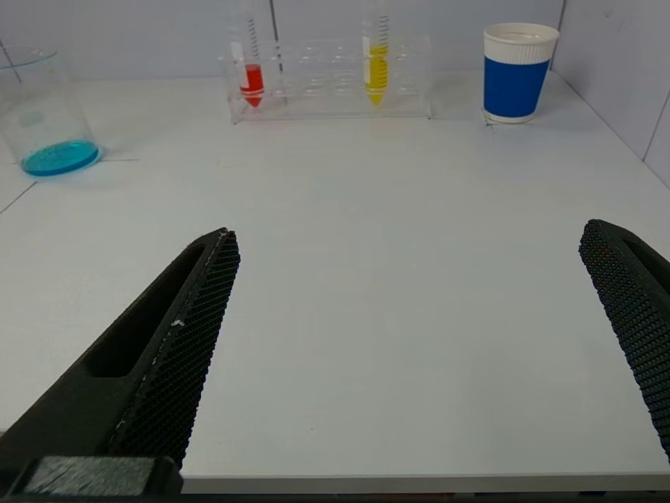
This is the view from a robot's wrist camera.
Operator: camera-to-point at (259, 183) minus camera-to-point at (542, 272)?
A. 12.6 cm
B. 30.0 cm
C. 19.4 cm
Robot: A. 12.6 cm
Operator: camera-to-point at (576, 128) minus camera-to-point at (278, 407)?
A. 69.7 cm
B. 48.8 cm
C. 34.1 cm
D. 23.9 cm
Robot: D. 23.9 cm
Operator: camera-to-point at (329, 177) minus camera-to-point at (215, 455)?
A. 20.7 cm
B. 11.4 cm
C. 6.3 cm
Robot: A. 20.7 cm
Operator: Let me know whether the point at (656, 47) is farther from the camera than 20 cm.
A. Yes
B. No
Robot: A. Yes
